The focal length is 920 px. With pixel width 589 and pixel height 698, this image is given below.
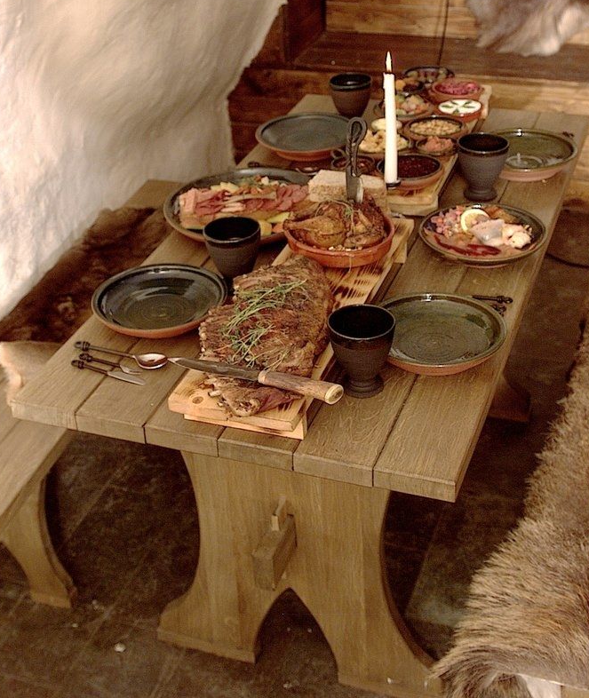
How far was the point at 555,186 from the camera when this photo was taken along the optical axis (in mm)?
2761

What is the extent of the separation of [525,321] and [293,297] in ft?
6.34

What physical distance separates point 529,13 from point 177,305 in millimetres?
3118

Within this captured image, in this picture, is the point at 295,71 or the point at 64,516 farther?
the point at 295,71

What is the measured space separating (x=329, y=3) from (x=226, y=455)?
3.71 metres

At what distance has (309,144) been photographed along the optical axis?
3.04m

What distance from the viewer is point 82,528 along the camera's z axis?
111 inches

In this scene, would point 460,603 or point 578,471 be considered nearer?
point 578,471

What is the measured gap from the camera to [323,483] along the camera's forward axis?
1.98 m

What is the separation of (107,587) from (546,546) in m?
1.31

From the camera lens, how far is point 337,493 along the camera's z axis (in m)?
1.98

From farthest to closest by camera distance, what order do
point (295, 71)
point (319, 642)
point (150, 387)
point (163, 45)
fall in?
point (295, 71) → point (163, 45) → point (319, 642) → point (150, 387)

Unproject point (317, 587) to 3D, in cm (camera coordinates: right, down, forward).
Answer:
(5, 57, 218)

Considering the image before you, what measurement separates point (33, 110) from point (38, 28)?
251 millimetres

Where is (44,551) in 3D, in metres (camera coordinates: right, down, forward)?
(-0.67, 0.54, 2.44)

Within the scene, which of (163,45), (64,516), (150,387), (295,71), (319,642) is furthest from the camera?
(295,71)

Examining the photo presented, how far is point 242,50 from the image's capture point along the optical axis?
429 centimetres

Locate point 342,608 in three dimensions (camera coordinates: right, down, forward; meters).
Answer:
(0.11, 0.62, 2.19)

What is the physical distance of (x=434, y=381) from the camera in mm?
1948

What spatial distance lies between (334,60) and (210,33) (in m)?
0.91

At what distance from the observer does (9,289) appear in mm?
2811

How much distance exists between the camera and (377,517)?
199 centimetres

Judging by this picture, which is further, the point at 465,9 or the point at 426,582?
the point at 465,9
